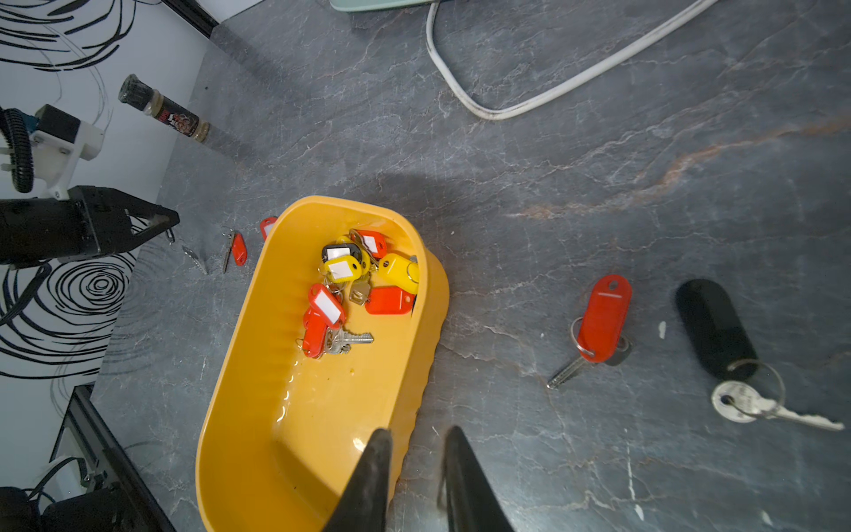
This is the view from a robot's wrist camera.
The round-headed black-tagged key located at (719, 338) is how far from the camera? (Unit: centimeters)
Approximately 14.9 centimeters.
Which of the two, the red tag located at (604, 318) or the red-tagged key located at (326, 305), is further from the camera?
The red-tagged key.
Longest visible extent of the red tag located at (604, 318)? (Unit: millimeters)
Approximately 49 millimeters.
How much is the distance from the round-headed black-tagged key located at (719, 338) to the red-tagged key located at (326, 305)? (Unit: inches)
Approximately 10.5 inches.
